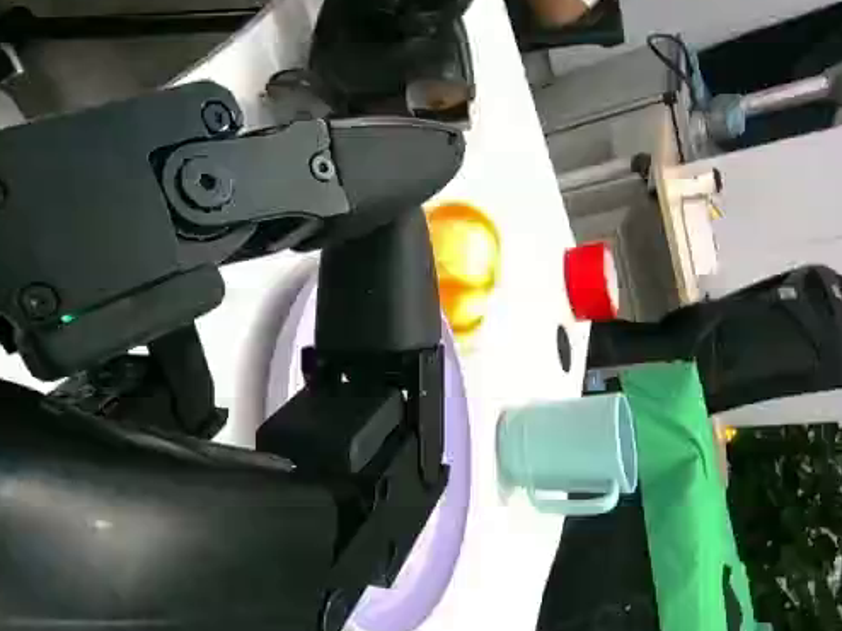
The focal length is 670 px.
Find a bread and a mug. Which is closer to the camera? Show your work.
Bread: at (462, 266), depth ~ 43.3 cm
Mug: at (566, 454), depth ~ 50.8 cm
Comparison: 43.3 < 50.8
Answer: bread
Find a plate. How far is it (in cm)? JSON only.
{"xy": [404, 601], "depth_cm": 34.1}
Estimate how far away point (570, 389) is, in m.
0.754
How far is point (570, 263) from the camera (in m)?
0.787
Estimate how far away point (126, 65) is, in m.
1.132
